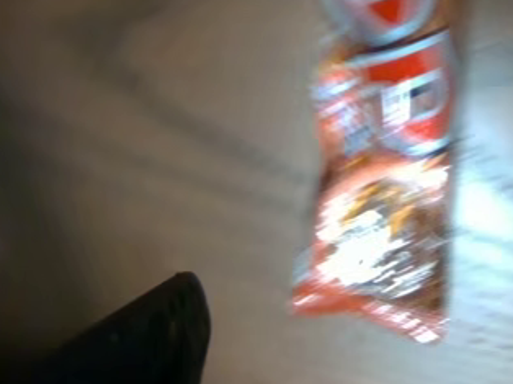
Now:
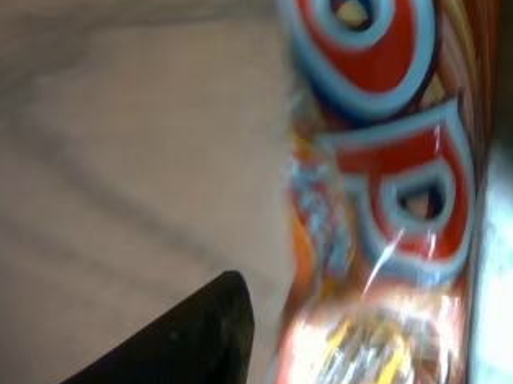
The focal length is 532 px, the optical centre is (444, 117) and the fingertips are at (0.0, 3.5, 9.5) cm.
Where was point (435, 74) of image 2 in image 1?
[436, 14]
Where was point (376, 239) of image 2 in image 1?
[388, 128]
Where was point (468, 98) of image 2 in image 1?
[458, 28]
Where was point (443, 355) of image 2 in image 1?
[434, 211]
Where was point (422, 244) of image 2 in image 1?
[423, 129]
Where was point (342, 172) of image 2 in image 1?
[364, 82]
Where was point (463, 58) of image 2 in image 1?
[455, 2]
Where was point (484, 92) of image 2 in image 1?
[465, 26]
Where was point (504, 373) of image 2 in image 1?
[475, 233]
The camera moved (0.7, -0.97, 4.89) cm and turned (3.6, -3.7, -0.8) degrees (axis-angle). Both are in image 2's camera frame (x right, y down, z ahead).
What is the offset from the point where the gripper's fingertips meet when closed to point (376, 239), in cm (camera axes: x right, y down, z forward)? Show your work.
In image 1: (388, 128)
Lens distortion: small
Without the rotation = (388, 128) rotated by (-3.6, 3.7, 0.8) degrees = (422, 161)
Parallax in y = 161 - 239 = -78 px
Pixels from centre = 161 - 117 = 44 px
Depth = (focal length * move down - pixels from centre * move ahead) / parallax = (532 * (-0.97) - 44 * 4.89) / (-78) = (-516.04 - 215.16) / (-78) = -731.2 / (-78) = 9.4 cm
Right of the camera = (x - centre x) * depth / focal length = (376 - 444) * 9.4 / 532 = -1.2 cm
Down from the camera = (y - centre y) * depth / focal length = (239 - 117) * 9.4 / 532 = 2.2 cm
Offset = (right, down, depth) - fingertips = (-1.2, 2.2, 9.4) - (0.0, 3.5, 9.5) = (-1.2, -1.3, -0.1) cm
Would closing now pinch that exact spot? maybe
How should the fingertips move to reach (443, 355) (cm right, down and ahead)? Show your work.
In image 1: (434, 211)
Lens distortion: small
Without the rotation = (434, 211) rotated by (-3.6, 3.7, 0.8) degrees = (467, 246)
Parallax in y = 246 - 355 = -109 px
Pixels from centre = 246 - 117 = 129 px
Depth = (focal length * move down - pixels from centre * move ahead) / parallax = (532 * (-0.97) - 129 * 4.89) / (-109) = (-516.04 - 630.81) / (-109) = -1146.85 / (-109) = 10.5 cm
Right of the camera = (x - centre x) * depth / focal length = (443 - 444) * 10.5 / 532 = 0.0 cm
Down from the camera = (y - centre y) * depth / focal length = (355 - 117) * 10.5 / 532 = 4.7 cm
Offset = (right, down, depth) - fingertips = (0.0, 4.7, 10.5) - (0.0, 3.5, 9.5) = (0.0, 1.2, 1.0) cm
Would closing now pinch that exact spot? maybe
